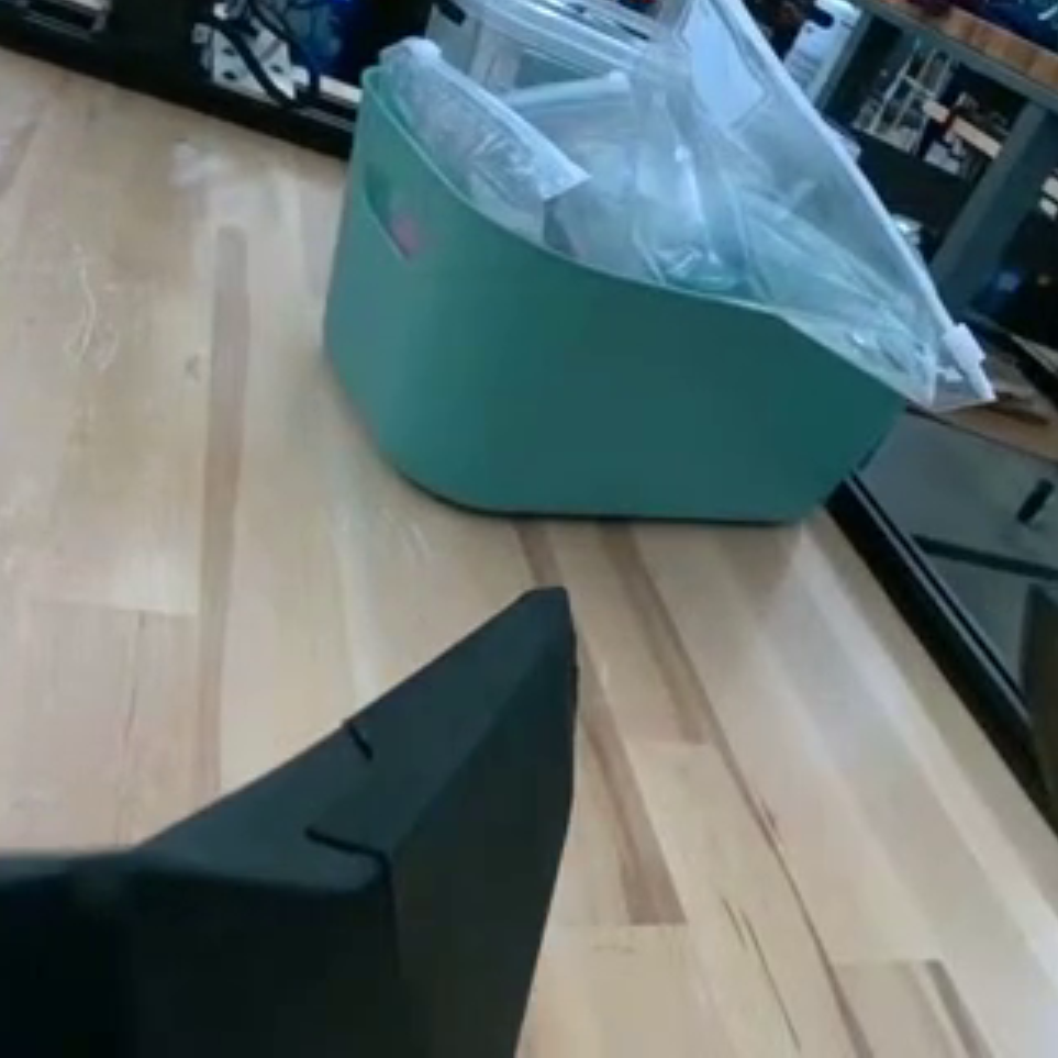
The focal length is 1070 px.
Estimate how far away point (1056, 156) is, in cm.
153.0
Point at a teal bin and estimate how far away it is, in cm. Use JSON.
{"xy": [568, 393], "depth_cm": 39.5}
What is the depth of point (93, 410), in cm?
37.8
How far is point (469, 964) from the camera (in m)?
0.075
